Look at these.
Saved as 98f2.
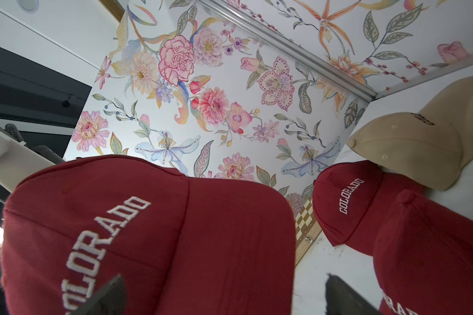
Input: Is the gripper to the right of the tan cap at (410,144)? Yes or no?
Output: No.
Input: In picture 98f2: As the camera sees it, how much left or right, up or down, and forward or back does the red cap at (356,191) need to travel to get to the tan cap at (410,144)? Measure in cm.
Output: 3.0 centimetres to the right; 7.7 centimetres up; 8.8 centimetres back.
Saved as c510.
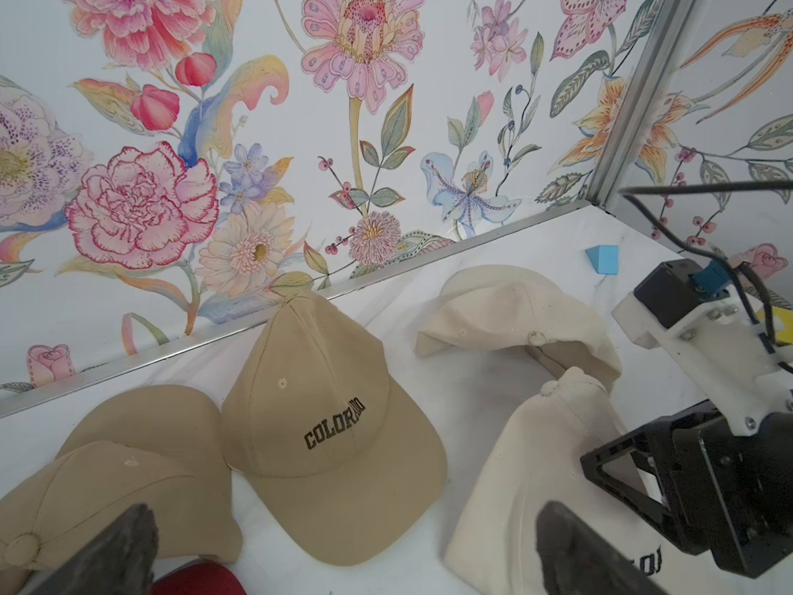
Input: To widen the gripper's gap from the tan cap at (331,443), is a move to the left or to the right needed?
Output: Right.
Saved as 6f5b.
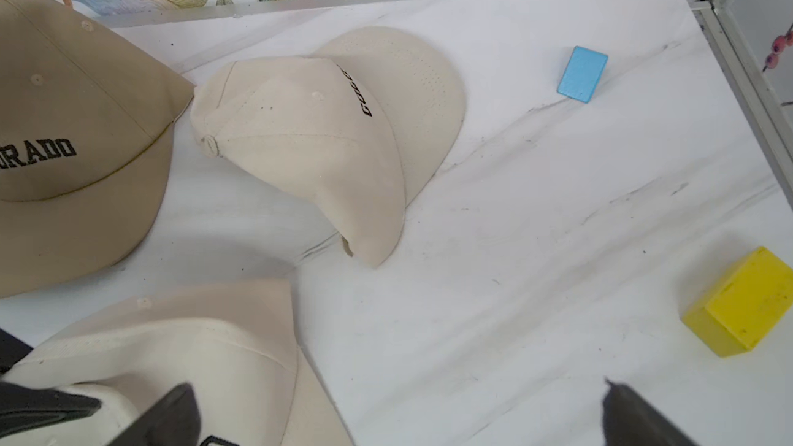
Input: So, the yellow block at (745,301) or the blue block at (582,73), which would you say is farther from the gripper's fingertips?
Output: The blue block.
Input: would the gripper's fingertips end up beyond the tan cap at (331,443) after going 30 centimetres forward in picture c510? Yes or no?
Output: Yes.
